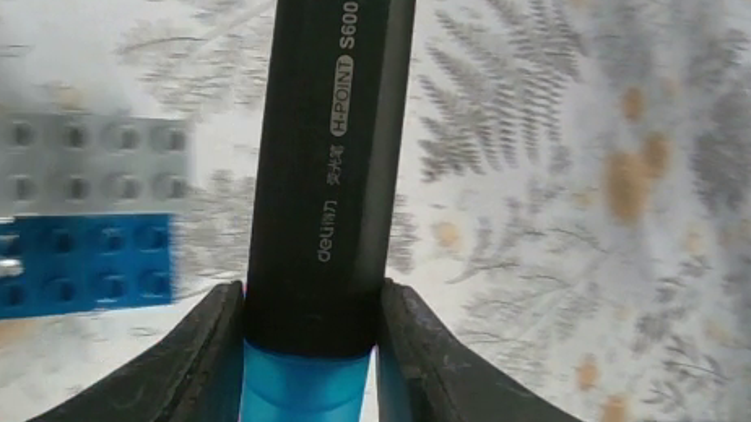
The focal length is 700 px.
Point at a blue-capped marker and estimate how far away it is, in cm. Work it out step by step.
Position in the image: (347, 4)
Edge pixels: (255, 215), (389, 231)
Apparent size = sqrt((389 - 255)^2 + (231 - 215)^2) = 135 px
Actual size: about 2.5 cm
Distance from the camera = focal length * actual size / apparent size = 700 * 2.5 / 135 = 13.0 cm
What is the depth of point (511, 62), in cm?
38.5
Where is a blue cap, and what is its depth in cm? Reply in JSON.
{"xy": [303, 391], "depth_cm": 13.8}
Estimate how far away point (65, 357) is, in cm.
24.9
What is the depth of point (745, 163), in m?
0.52
